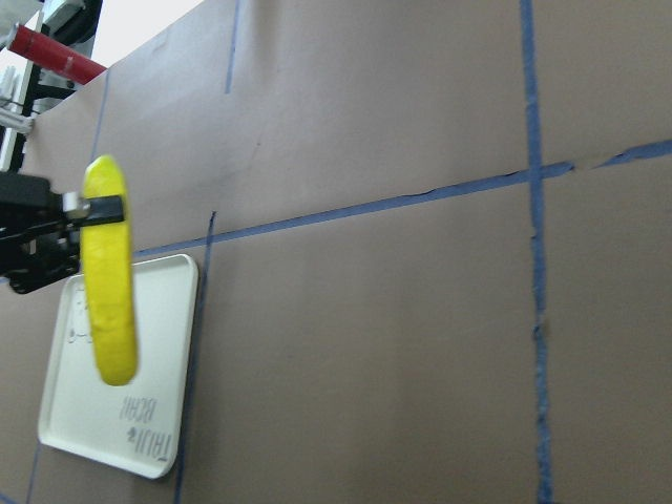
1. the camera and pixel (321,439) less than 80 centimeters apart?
Yes
